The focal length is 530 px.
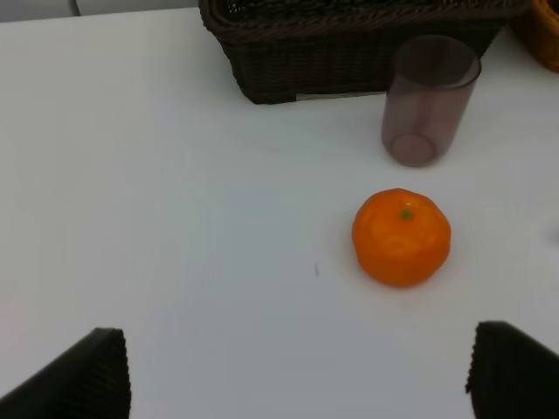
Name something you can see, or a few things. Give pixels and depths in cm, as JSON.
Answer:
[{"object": "cup", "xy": [428, 99], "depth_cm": 42.9}, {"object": "orange", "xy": [402, 236], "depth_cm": 39.2}]

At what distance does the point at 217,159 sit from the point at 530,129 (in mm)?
306

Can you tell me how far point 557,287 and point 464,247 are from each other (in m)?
0.075

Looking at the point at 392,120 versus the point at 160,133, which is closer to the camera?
the point at 392,120

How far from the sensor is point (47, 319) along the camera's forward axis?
414mm

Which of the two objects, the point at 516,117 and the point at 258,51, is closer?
the point at 258,51

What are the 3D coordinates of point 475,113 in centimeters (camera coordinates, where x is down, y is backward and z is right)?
(-9.3, -53.7, 19.8)

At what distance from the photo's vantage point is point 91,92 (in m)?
0.562

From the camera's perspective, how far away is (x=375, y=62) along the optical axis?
0.519 metres

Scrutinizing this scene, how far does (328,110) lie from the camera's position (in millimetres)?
544

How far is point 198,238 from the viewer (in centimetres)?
45.5

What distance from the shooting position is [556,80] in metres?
0.564

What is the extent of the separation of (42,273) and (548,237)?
0.420 metres

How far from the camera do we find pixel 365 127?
530 millimetres

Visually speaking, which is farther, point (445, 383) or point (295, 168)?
point (295, 168)

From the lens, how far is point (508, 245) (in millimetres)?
447

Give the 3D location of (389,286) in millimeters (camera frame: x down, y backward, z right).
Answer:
(64, -425, 89)

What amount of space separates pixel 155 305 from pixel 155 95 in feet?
0.791
